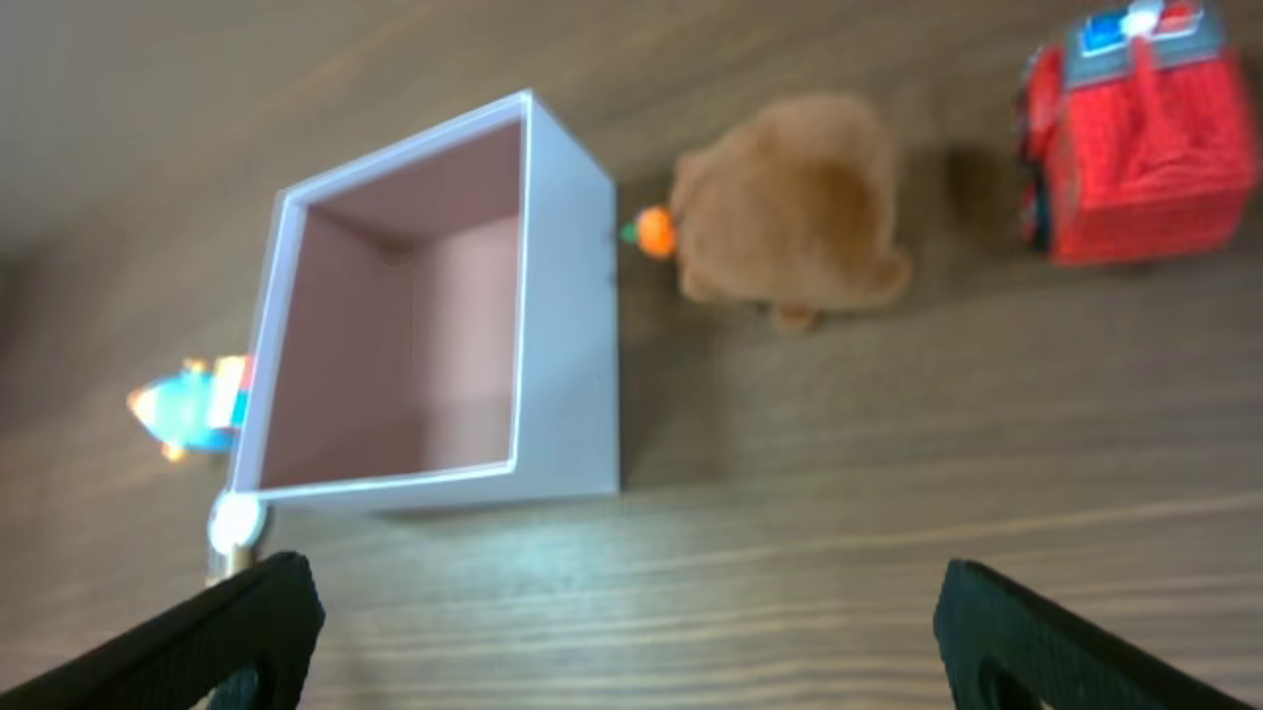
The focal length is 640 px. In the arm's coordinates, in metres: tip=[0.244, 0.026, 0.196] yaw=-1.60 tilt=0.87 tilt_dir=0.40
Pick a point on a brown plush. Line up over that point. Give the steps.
Brown plush: pixel (782, 196)
Spot straight below the gripper: (844, 584)
Gap right in the image ≈ 0.004 m
Gap up in the image ≈ 0.142 m
Image right, in the arm's axes = (cos(yaw), sin(yaw)) = (cos(-1.60), sin(-1.60)) = (-0.029, -1.000)
Image up, in the arm's axes = (-sin(yaw), cos(yaw)) = (1.000, -0.029)
Move = gap right × image right + gap up × image up = 0.004 × (-0.029, -1.000) + 0.142 × (1.000, -0.029) = (0.142, -0.008) m
New position = tip + move = (0.244, 0.026) + (0.142, -0.008) = (0.386, 0.018) m
Length of the move = √(0.142² + (-0.008)²) = 0.142 m
Already lined up (within 0.02 m)? 0.142 ≥ 0.02, so no
